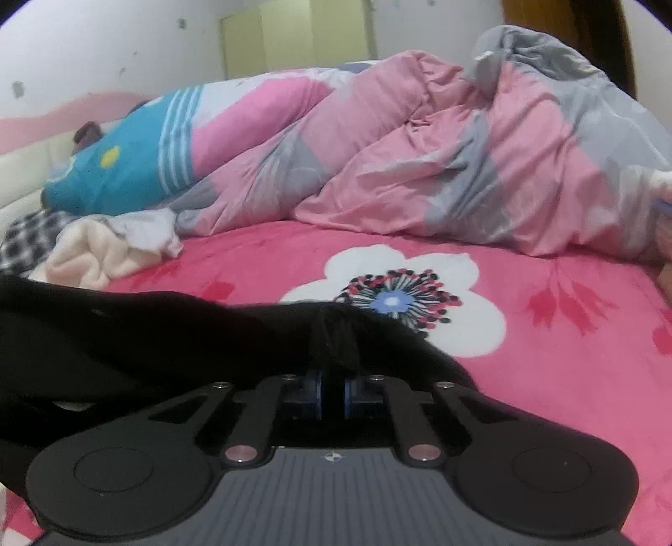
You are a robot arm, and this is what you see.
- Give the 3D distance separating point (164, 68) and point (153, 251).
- 155.5 cm
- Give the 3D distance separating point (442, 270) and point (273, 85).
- 55.4 cm
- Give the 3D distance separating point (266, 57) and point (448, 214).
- 198.7 cm
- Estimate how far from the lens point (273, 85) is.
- 58.2 cm
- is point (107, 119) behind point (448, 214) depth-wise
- yes
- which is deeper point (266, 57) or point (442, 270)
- point (266, 57)
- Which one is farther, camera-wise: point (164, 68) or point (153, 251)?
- point (164, 68)
